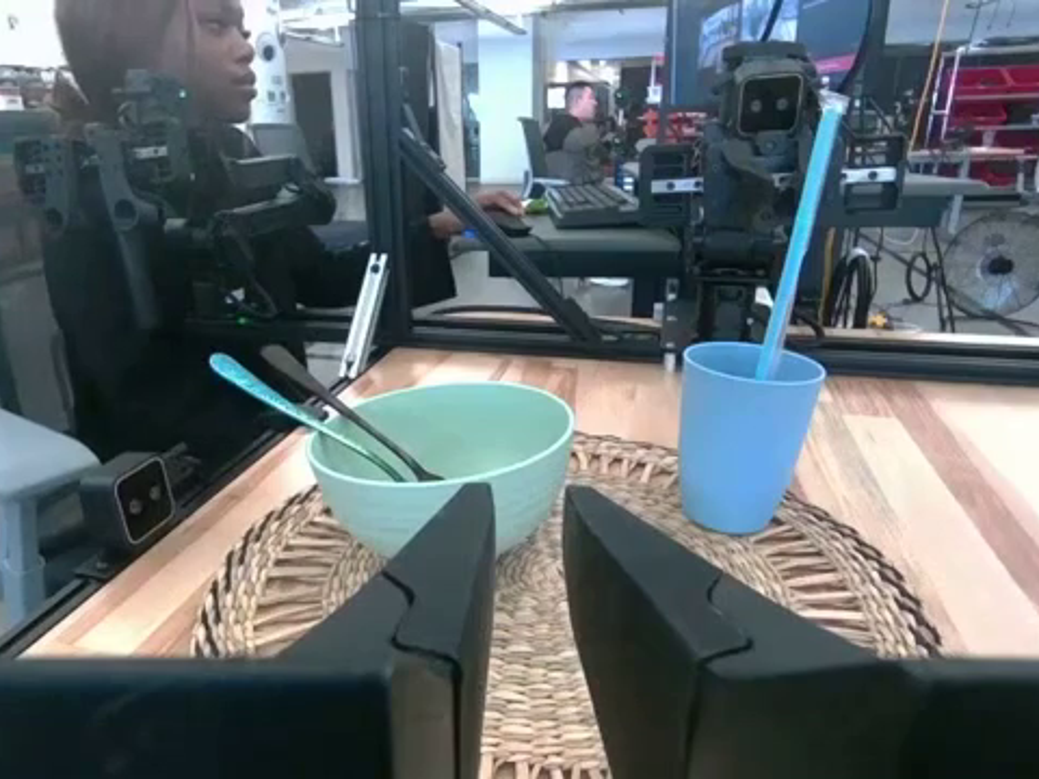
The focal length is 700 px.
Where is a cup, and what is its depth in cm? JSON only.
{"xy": [747, 414], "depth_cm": 38.9}
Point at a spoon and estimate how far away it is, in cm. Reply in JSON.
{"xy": [299, 375], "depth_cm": 45.7}
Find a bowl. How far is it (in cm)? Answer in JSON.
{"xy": [488, 431], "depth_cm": 45.5}
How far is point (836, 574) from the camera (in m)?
0.392
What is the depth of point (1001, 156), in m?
4.120
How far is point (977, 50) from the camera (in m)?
4.005
